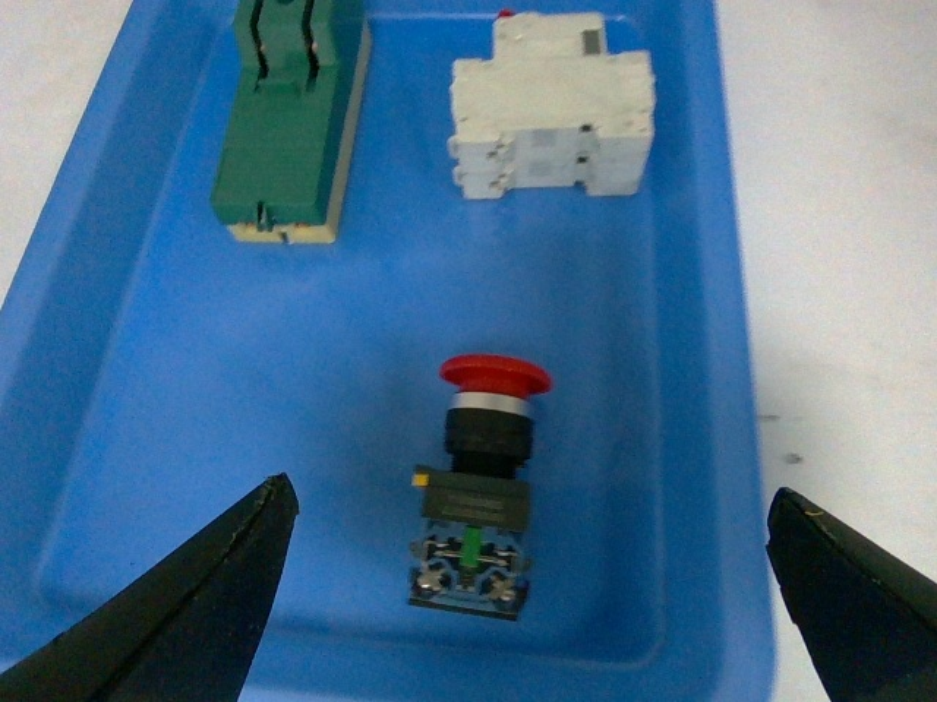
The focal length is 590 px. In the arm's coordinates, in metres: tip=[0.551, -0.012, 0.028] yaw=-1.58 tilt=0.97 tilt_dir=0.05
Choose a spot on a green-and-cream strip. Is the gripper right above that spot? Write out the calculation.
Green-and-cream strip: pixel (287, 126)
Spot straight below the gripper: (513, 542)
Gap right in the picture ≈ -0.087 m
Gap up in the picture ≈ 0.159 m
Picture right, in the arm's axes = (cos(yaw), sin(yaw)) = (cos(-1.58), sin(-1.58)) = (-0.009, -1.000)
Picture up, in the arm's axes = (-sin(yaw), cos(yaw)) = (1.000, -0.009)
Move = gap right × picture right + gap up × picture up = -0.087 × (-0.009, -1.000) + 0.159 × (1.000, -0.009) = (0.160, 0.086) m
Goal = tip + move = (0.551, -0.012) + (0.160, 0.086) = (0.711, 0.074) m
Length of the move = √(0.160² + 0.086²) = 0.182 m
Lined up (within 0.02 m)? 0.182 ≥ 0.02, so no
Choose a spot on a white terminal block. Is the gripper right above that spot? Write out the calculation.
White terminal block: pixel (548, 111)
Spot straight below the gripper: (513, 542)
Gap right in the picture ≈ 0.017 m
Gap up in the picture ≈ 0.155 m
Picture right, in the arm's axes = (cos(yaw), sin(yaw)) = (cos(-1.58), sin(-1.58)) = (-0.009, -1.000)
Picture up, in the arm's axes = (-sin(yaw), cos(yaw)) = (1.000, -0.009)
Move = gap right × picture right + gap up × picture up = 0.017 × (-0.009, -1.000) + 0.155 × (1.000, -0.009) = (0.155, -0.018) m
Goal = tip + move = (0.551, -0.012) + (0.155, -0.018) = (0.706, -0.030) m
Length of the move = √(0.155² + (-0.018)²) = 0.156 m
Lined up (within 0.02 m)? 0.156 ≥ 0.02, so no
